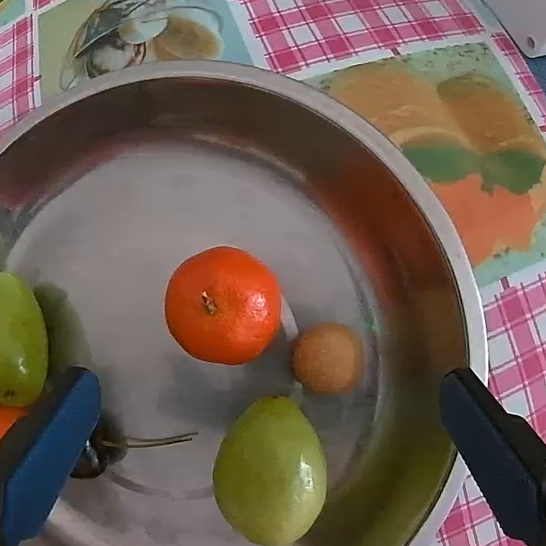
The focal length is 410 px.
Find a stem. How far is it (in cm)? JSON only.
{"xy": [153, 442], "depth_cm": 15.0}
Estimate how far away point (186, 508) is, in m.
0.143
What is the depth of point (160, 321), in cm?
16.0
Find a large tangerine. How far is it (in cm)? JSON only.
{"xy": [223, 305], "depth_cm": 12.4}
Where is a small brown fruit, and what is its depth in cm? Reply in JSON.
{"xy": [328, 358], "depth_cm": 13.2}
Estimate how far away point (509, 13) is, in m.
0.166
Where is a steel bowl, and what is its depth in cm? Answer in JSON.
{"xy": [149, 116], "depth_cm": 15.8}
